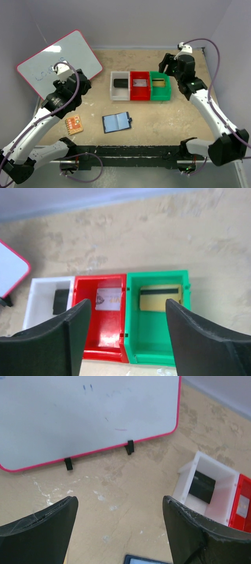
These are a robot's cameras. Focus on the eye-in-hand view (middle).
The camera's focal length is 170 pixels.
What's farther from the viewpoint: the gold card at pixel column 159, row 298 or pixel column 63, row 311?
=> I'd go with pixel column 63, row 311.
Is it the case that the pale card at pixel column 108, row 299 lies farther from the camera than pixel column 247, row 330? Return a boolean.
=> true
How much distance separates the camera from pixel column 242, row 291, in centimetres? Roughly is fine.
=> 35 cm from the camera.
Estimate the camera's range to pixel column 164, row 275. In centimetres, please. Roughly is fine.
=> Its depth is about 33 cm.
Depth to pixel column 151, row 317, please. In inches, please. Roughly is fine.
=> Around 15 in.
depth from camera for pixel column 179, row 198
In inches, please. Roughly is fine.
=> It's roughly 18 in from the lens.
